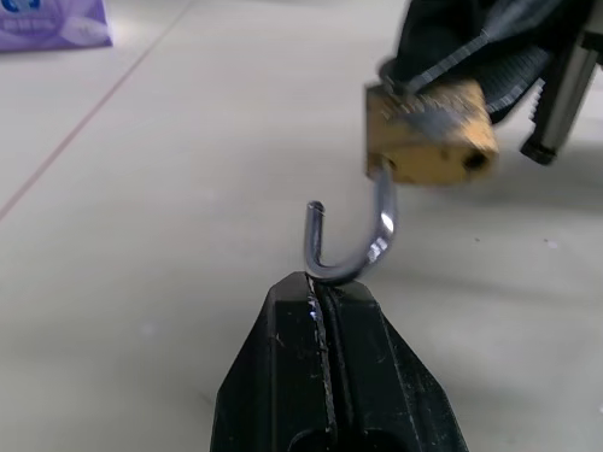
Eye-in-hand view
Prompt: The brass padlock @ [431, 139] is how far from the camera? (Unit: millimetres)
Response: The depth is 93 millimetres.

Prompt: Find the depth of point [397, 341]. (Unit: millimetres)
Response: I'd say 72 millimetres.

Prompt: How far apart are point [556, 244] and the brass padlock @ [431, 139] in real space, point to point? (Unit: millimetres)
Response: Around 196 millimetres.

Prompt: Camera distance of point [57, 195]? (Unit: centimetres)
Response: About 25.1 centimetres.

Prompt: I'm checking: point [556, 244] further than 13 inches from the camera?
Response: no

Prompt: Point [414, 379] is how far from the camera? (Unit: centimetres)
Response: 6.6 centimetres from the camera.

